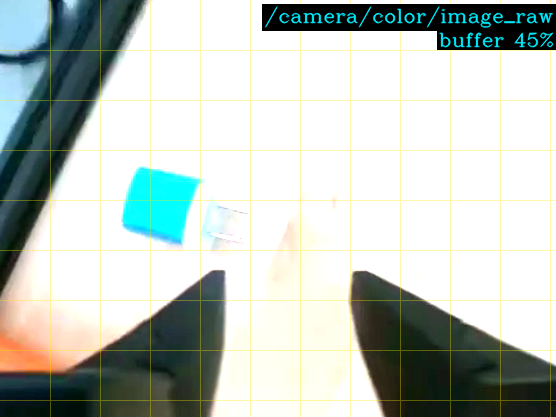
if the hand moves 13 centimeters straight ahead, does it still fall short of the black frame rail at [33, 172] no
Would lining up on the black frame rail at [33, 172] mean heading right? no
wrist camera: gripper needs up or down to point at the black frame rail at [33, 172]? up
